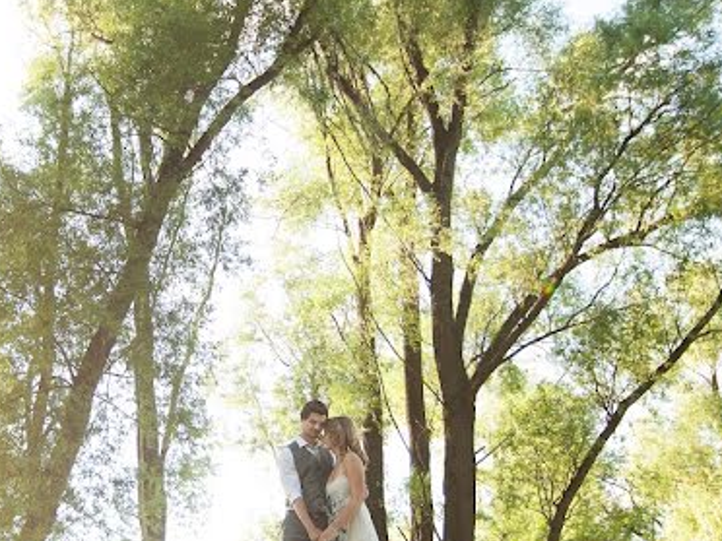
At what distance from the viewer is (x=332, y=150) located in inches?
624

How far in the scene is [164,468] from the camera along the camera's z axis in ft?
41.6

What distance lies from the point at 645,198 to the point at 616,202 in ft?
1.34

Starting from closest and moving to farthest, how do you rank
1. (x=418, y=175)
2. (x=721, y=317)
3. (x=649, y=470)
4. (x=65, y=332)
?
(x=65, y=332) → (x=418, y=175) → (x=721, y=317) → (x=649, y=470)

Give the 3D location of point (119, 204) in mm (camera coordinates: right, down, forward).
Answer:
(-3119, -857, 11699)

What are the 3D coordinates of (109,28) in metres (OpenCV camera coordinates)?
(-3.42, -3.29, 12.46)

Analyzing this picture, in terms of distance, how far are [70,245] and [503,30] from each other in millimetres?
7064

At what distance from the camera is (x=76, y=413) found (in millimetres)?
10395

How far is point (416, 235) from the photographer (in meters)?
13.0

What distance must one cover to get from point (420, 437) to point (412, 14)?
5.92 m

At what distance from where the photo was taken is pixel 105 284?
11.1 metres

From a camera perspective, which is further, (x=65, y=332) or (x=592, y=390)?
(x=592, y=390)

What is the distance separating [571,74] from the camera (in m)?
13.5

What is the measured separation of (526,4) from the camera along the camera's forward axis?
1422cm

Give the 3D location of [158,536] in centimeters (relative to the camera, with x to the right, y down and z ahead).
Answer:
(-296, 390, 1307)

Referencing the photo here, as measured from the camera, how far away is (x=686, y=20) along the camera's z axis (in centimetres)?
1369

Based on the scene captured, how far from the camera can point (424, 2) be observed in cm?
1334

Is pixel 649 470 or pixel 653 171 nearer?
pixel 653 171

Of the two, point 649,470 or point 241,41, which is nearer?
point 241,41

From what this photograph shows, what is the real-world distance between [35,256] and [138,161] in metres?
3.32

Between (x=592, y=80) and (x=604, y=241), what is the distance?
7.16 feet

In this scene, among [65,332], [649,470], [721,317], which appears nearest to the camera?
[65,332]

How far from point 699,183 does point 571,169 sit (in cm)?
163
